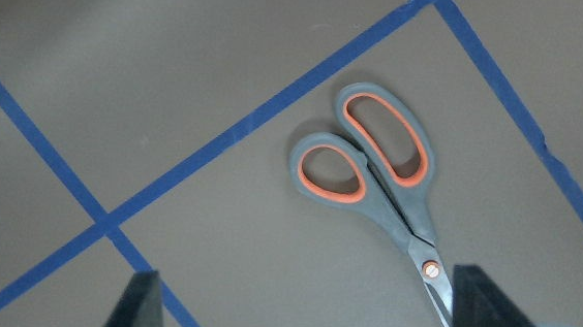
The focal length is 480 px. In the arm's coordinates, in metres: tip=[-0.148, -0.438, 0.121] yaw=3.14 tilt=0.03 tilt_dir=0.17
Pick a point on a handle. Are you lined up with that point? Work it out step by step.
Handle: pixel (408, 191)
Where the gripper would land: (295, 181)
Gap right in the picture ≈ 0.065 m
Gap up in the picture ≈ -0.005 m
Picture right, in the arm's axes = (cos(yaw), sin(yaw)) = (cos(3.14), sin(3.14)) = (-1.000, 0.002)
Picture up, in the arm's axes = (-sin(yaw), cos(yaw)) = (-0.002, -1.000)
Move = gap right * picture right + gap up * picture up = 0.065 * (-1.000, 0.002) + (-0.005) * (-0.002, -1.000) = (-0.065, 0.005) m
Target = tip + move = (-0.148, -0.438) + (-0.065, 0.005) = (-0.213, -0.433) m
Distance to move = sqrt((-0.065)^2 + 0.005^2) = 0.065 m
Lined up (within 0.02 m)? 0.065 >= 0.02, so no
